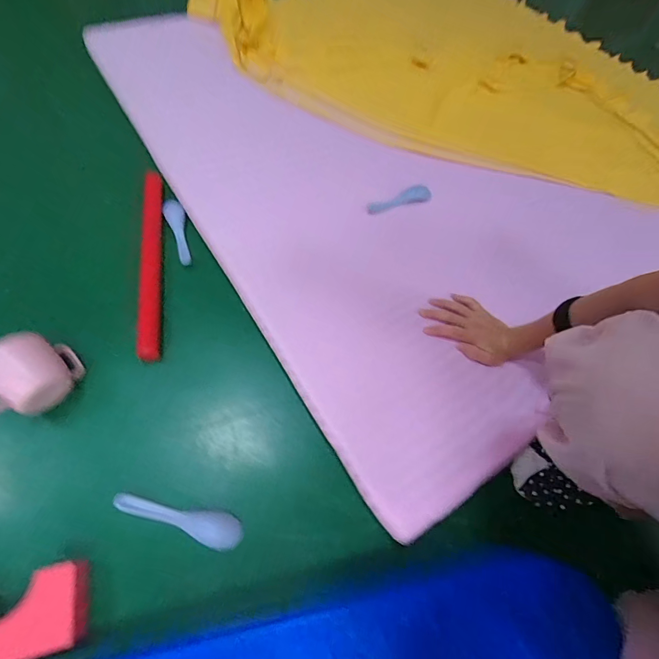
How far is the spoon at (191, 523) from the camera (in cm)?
42.9
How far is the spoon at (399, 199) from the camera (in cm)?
69.2
